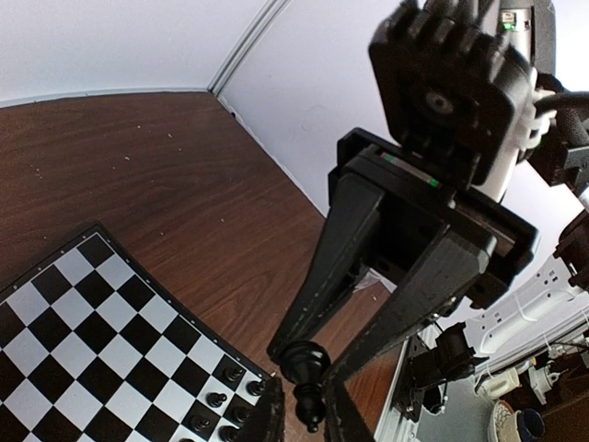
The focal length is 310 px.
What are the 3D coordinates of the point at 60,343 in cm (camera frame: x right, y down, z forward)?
(-21.0, 9.7, 20.0)

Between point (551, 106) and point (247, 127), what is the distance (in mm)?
732

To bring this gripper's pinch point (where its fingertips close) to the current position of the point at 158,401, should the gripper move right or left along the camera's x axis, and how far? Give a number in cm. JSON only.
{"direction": "left", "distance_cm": 13.1}

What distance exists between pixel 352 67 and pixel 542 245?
1.848 ft

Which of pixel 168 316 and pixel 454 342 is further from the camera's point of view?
pixel 454 342

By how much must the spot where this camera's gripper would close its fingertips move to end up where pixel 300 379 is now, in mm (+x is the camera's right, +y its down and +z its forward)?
(-2, 0, 8)

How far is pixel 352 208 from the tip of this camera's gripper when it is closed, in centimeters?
7.0

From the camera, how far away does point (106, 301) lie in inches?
9.98

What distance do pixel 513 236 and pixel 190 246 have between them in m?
0.364

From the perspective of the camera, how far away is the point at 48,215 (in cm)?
26.6

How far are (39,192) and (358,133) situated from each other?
1.175ft

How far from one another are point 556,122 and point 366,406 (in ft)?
1.395

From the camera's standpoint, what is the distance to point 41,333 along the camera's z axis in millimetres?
192

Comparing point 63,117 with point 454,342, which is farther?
point 454,342

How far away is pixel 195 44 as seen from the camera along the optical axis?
1.790 ft

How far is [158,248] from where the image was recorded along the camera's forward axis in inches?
13.84

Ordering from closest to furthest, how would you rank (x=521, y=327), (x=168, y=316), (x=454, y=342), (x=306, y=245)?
(x=168, y=316), (x=521, y=327), (x=454, y=342), (x=306, y=245)

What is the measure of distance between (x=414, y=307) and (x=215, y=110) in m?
0.653

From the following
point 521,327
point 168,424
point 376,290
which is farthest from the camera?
point 376,290

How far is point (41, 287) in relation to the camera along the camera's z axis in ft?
0.697

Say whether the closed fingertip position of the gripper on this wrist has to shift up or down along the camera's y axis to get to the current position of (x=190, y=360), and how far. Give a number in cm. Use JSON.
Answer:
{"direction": "down", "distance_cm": 7.7}

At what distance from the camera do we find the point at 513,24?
102mm

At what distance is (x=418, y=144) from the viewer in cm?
8.8

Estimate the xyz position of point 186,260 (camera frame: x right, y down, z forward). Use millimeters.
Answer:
(-146, 38, 370)

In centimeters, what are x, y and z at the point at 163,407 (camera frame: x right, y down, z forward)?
(-12.6, 16.0, 23.0)

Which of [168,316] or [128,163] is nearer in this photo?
[168,316]

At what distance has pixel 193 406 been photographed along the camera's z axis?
249mm
